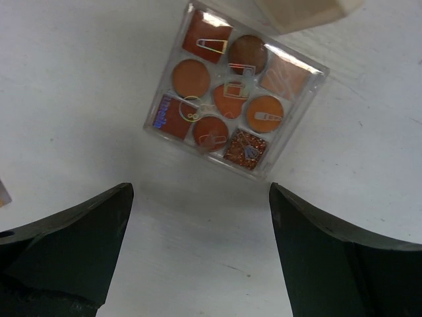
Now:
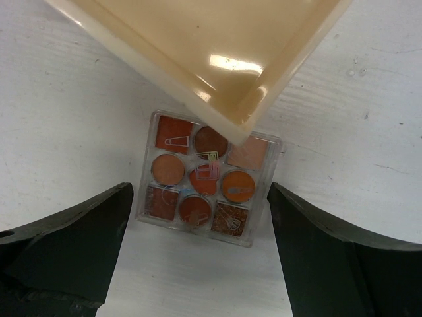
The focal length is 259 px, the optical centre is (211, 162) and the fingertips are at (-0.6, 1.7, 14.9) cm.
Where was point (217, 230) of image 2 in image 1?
[229, 159]
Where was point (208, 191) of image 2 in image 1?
[232, 112]
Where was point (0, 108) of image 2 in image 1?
out of view
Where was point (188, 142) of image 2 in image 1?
[224, 49]
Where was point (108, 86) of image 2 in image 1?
out of view
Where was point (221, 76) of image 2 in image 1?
out of view
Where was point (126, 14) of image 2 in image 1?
out of view
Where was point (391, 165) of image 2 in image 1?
out of view
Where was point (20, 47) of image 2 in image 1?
out of view
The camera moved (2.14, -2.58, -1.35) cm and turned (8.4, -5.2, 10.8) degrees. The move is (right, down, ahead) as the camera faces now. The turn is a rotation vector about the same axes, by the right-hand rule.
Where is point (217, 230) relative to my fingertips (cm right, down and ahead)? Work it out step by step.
In image 1: (229, 159)
Lens distortion: small
With the camera's turn undone = (229, 159) rotated by (-8.4, 5.2, -10.8) degrees = (256, 192)
Disparity in x = 256 − 217 = 39 px
Pixels from centre = 256 − 211 = 45 px
Depth = (focal length × move right − pixels from centre × move ahead) / disparity = (259 × 2.14 − 45 × (-1.35)) / 39 = (554.26 − (-60.75)) / 39 = 615.01 / 39 = 15.8 cm
Right of the camera = (x − centre x) × depth / focal length = (217 − 211) × 15.8 / 259 = 0.4 cm
Down from the camera = (y − centre y) × depth / focal length = (230 − 162) × 15.8 / 259 = 4.1 cm
From the fingertips = (right, down, depth) − fingertips = (0.4, 4.1, 15.8) − (-0.6, 1.7, 14.9) = (1.0, 2.4, 0.9) cm
Would the fingertips close on that exact spot? no
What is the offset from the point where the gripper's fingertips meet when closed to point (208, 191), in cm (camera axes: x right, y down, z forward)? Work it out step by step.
In image 1: (232, 112)
Lens distortion: small
With the camera's turn undone = (232, 112) rotated by (-8.4, 5.2, -10.8) degrees = (249, 145)
Disparity in y = 145 − 191 = -46 px
Pixels from centre = 145 − 162 = -17 px
Depth = (focal length × move down − pixels from centre × move ahead) / disparity = (259 × (-2.58) − (-17) × (-1.35)) / (-46) = (-668.22 − 22.95) / (-46) = -691.17 / (-46) = 15.0 cm
Right of the camera = (x − centre x) × depth / focal length = (208 − 211) × 15.0 / 259 = -0.2 cm
Down from the camera = (y − centre y) × depth / focal length = (191 − 162) × 15.0 / 259 = 1.7 cm
From the fingertips = (right, down, depth) − fingertips = (-0.2, 1.7, 15.0) − (-0.6, 1.7, 14.9) = (0.4, 0.0, 0.1) cm
Would the fingertips close on that exact spot? yes
